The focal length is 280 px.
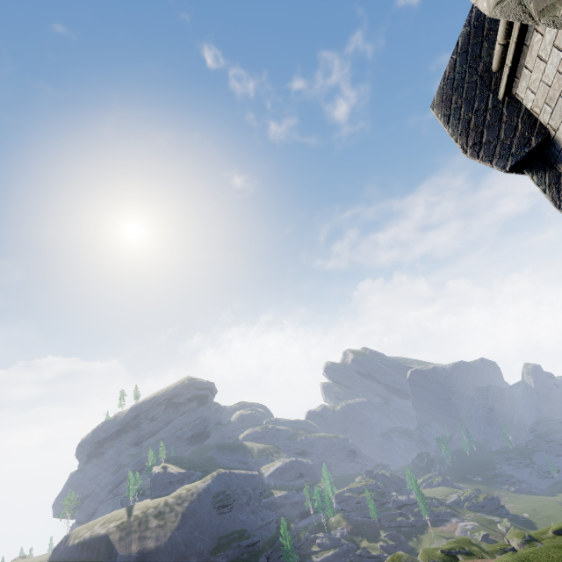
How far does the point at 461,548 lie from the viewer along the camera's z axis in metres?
44.1

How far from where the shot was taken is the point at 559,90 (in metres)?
2.83

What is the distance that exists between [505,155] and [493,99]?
0.78 meters

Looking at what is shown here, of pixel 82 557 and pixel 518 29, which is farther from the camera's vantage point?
pixel 82 557

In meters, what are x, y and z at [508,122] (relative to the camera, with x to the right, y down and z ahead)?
(2.88, -2.00, 3.55)

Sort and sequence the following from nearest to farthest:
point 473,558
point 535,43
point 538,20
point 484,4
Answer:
point 538,20 → point 484,4 → point 535,43 → point 473,558

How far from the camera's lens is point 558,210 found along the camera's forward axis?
335cm

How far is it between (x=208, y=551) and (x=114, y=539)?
84.9ft

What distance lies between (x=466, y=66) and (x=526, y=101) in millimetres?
1159

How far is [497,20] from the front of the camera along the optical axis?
3.59 m

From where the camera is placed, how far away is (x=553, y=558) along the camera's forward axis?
23.7m

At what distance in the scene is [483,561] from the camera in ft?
135

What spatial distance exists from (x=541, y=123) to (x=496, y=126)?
1.68 feet

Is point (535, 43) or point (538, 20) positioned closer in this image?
point (538, 20)

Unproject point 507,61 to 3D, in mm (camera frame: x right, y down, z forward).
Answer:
(2579, -2509, 3205)

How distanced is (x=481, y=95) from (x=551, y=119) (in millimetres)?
1084

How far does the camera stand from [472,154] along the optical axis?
3988 millimetres

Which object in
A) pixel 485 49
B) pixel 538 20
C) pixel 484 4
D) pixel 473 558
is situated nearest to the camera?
pixel 538 20

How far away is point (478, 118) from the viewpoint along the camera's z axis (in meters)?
3.89

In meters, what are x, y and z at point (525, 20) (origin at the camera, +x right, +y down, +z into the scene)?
(2.04, -2.17, 2.34)

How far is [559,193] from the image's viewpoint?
10.9 feet

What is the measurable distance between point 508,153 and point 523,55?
1.01 m

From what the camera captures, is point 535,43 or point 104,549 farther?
point 104,549
